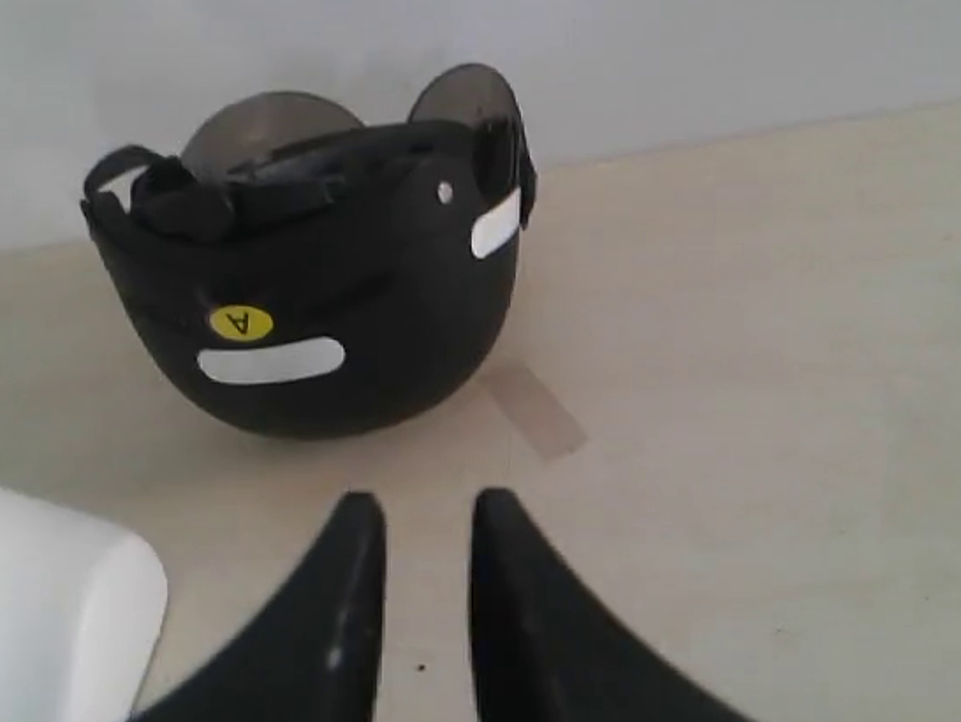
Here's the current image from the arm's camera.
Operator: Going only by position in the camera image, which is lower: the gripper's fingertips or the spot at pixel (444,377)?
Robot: the gripper's fingertips
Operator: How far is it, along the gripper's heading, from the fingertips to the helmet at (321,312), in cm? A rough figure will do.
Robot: 24
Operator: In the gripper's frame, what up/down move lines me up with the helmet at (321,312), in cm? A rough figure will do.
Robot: down by 5
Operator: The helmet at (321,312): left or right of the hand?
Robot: left
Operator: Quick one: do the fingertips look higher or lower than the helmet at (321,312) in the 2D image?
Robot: lower
